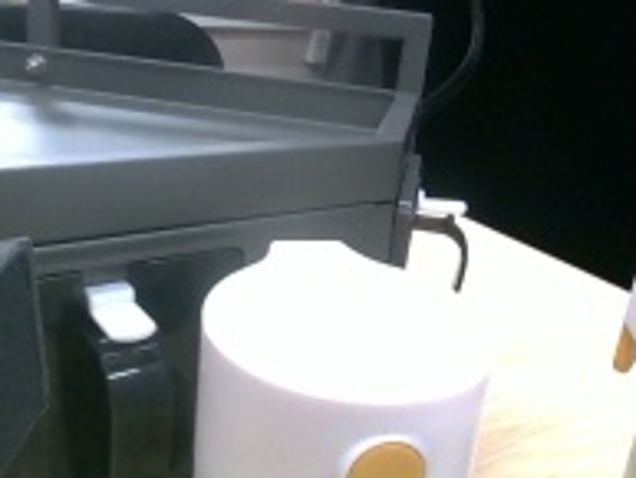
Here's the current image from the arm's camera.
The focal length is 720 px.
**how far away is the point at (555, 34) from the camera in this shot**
147.3cm

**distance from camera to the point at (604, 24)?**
137.7cm

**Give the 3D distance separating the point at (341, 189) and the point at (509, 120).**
144.4cm

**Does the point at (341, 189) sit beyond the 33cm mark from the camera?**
Nope

